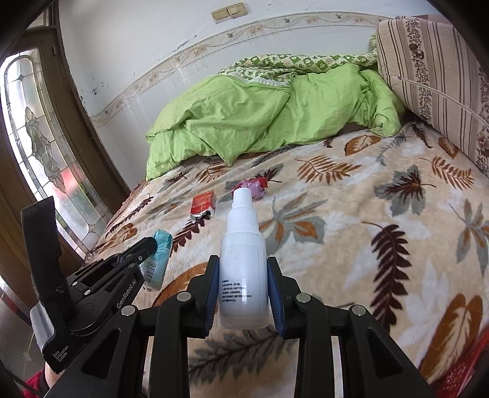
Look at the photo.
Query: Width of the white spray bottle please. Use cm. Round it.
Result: I'd say 3 centimetres.
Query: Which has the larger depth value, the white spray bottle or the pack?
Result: The pack lies farther out.
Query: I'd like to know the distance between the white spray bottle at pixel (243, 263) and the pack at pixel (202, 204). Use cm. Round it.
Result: They're about 34 centimetres apart.
